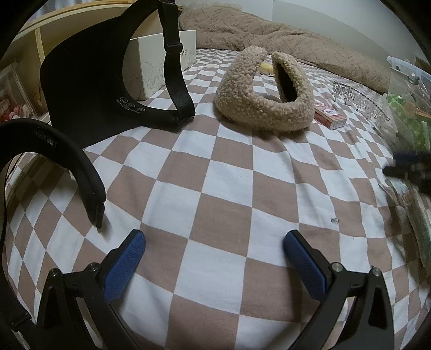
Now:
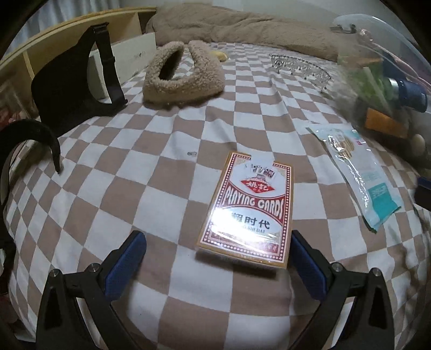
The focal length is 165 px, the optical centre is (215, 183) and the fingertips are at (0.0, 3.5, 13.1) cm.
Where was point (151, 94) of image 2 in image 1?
[240, 112]
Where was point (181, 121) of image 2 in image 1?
[298, 164]
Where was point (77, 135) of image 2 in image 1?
[121, 155]
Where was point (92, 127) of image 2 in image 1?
[145, 146]
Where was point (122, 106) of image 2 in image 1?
[189, 118]
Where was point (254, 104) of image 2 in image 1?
[343, 145]
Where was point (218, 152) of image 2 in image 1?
[348, 214]
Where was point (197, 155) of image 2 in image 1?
[338, 221]
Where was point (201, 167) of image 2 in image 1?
[345, 237]
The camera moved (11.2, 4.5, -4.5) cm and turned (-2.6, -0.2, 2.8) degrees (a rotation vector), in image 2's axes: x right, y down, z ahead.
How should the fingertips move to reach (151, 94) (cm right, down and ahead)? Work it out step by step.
Match in image 1: (240, 112)
Lens distortion: too large to triangulate
Estimated depth ≈ 19.3 cm
Right of the camera ≈ -8.8 cm
Down from the camera ≈ -12.3 cm
Offset = (right, down, depth) − fingertips = (-8.8, -12.3, 19.3) − (0.0, 3.5, 13.1) = (-8.8, -15.8, 6.2) cm
Is that point where the fingertips would close? no
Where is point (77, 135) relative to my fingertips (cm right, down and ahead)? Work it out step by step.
Match in image 1: (121, 155)
Lens distortion: too large to triangulate
Estimated depth ≈ 17.6 cm
Right of the camera ≈ -20.7 cm
Down from the camera ≈ -7.3 cm
Offset = (right, down, depth) − fingertips = (-20.7, -7.3, 17.6) − (0.0, 3.5, 13.1) = (-20.7, -10.8, 4.5) cm
Is that point where the fingertips would close? no
